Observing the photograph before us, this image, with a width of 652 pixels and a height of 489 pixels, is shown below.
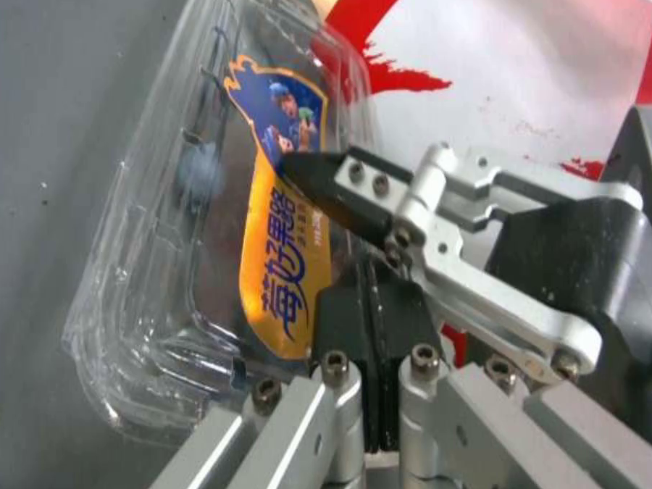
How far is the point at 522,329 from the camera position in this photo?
111mm

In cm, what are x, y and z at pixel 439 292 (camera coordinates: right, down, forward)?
(4.1, 1.3, 12.6)

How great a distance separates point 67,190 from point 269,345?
0.255 feet

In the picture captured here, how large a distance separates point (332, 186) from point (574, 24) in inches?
5.44

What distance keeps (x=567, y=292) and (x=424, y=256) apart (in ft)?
0.15

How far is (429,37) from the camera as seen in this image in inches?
9.00

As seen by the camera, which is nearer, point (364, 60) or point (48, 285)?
point (48, 285)

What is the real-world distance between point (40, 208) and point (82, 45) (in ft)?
0.21

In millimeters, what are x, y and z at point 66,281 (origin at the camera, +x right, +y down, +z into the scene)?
(-75, 8, 101)

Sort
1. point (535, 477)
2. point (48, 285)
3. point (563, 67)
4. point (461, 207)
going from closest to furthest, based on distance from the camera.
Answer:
point (535, 477) → point (48, 285) → point (461, 207) → point (563, 67)

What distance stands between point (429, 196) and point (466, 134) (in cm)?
9.5

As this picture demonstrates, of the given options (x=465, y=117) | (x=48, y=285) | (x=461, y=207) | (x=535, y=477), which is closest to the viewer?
(x=535, y=477)

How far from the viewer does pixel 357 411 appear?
9.5cm

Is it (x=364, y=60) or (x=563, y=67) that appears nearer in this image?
(x=563, y=67)

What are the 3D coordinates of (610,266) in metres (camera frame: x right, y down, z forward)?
(0.088, 0.005, 0.106)

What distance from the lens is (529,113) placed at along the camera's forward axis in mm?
186

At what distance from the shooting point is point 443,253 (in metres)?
0.12

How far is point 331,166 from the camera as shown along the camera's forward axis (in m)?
0.16

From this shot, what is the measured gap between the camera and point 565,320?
0.349ft

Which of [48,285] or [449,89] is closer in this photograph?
[48,285]

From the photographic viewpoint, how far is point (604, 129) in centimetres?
16.3

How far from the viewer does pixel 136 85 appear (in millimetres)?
150
